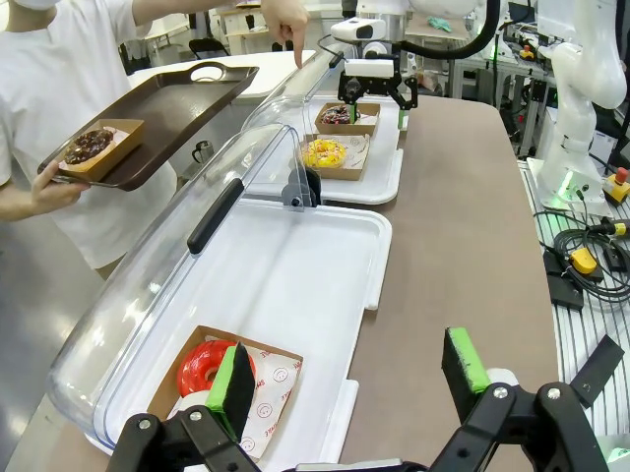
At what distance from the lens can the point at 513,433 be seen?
8.5 cm

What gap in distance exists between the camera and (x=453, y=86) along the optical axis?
2.056 metres

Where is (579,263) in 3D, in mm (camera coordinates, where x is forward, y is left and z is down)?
(598, -554, 47)

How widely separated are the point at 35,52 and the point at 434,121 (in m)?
0.879

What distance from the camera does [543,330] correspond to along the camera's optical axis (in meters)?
0.396

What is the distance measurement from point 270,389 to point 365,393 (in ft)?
0.354

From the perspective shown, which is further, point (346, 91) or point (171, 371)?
point (346, 91)

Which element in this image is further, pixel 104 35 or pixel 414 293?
pixel 104 35

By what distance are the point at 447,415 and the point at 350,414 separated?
108 mm

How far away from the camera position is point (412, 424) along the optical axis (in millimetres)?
340

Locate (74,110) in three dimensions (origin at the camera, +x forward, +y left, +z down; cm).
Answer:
(51.1, 42.9, -23.4)

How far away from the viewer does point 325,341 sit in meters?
0.425

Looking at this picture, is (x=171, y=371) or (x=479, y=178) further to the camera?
(x=479, y=178)

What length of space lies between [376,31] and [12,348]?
2.230m

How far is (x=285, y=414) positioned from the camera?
360 millimetres

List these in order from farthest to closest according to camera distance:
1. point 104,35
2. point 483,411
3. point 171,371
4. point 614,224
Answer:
point 614,224 > point 104,35 > point 171,371 > point 483,411

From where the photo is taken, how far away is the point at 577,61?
56.7 cm

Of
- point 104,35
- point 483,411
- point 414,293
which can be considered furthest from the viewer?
point 104,35

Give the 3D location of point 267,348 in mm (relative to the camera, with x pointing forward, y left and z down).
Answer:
(393, 52, 124)

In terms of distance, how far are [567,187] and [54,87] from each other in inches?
45.29

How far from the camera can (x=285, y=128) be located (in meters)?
0.440

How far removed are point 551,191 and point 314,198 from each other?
66.9 cm

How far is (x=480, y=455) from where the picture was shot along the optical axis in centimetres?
6.5
